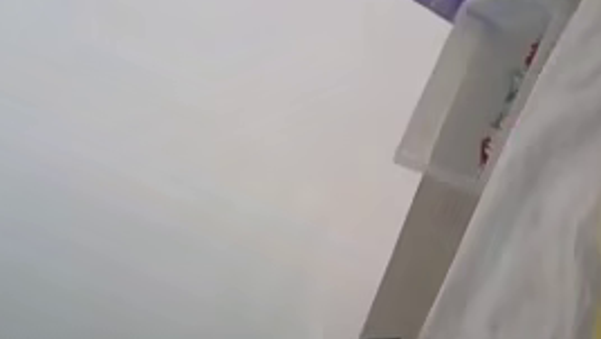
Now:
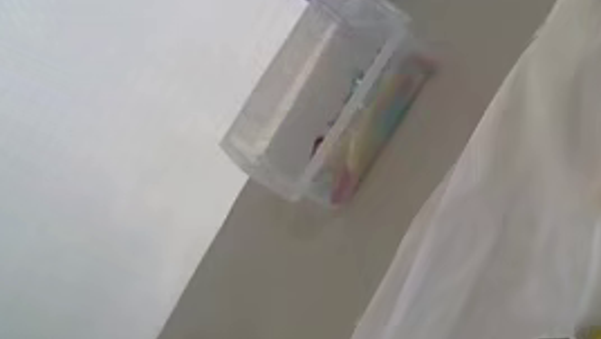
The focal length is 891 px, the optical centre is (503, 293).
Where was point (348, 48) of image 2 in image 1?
[499, 49]
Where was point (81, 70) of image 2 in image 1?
[244, 128]
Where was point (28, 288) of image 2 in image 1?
[221, 337]
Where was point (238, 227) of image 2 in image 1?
[414, 242]
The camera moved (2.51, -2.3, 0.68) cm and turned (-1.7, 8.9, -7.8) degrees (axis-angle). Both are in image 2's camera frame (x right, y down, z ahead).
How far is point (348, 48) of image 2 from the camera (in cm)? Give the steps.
Same point in image 1: (499, 49)
Lens distortion: small
Corrected for the turn = (499, 49) rotated by (1.7, -8.9, 7.8) degrees = (395, 10)
Parallax in x = 395 - 348 = 47 px
Pixels from centre = 395 - 503 = -108 px
Depth = (focal length * move right - pixels from centre * move ahead) / parallax = (891 * 2.51 - (-108) * 0.68) / 47 = (2236.41 - (-73.44)) / 47 = 2309.85 / 47 = 49.1 cm
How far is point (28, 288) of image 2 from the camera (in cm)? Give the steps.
Same point in image 1: (221, 337)
Lens distortion: too large to triangulate
Depth ~ 75.3 cm
